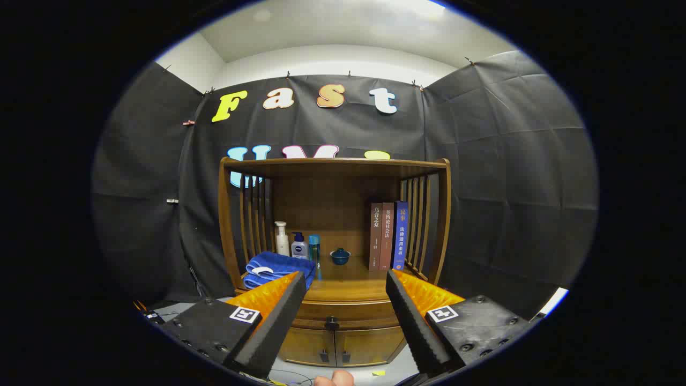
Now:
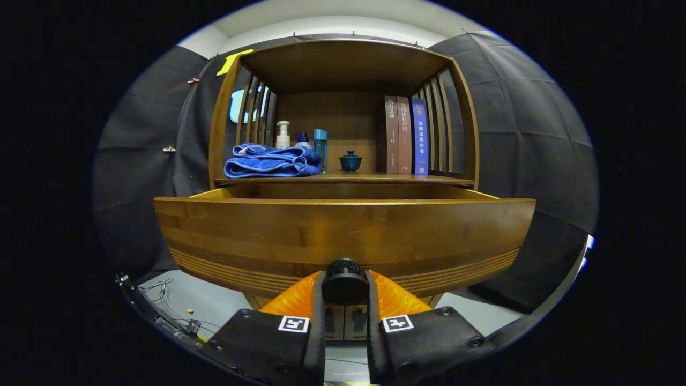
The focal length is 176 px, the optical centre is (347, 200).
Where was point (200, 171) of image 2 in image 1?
[205, 225]
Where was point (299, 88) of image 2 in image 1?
[292, 177]
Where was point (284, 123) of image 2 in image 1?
[281, 225]
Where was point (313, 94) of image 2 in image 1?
[306, 181]
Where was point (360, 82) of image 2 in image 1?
[350, 176]
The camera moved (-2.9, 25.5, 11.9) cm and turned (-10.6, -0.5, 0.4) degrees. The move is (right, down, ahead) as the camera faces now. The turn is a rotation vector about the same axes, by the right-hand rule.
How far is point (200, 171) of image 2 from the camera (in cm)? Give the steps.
In image 1: (205, 225)
Lens distortion: too large to triangulate
Depth ≈ 85.5 cm
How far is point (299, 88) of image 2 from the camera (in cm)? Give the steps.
In image 1: (292, 177)
Lens distortion: too large to triangulate
Depth ≈ 50.2 cm
